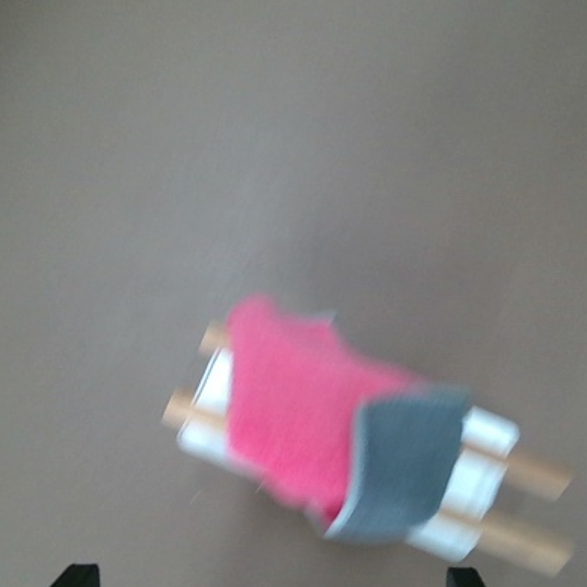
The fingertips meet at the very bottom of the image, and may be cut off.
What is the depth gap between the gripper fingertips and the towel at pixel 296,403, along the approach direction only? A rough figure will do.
roughly 15 cm

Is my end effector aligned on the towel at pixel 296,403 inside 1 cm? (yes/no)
no

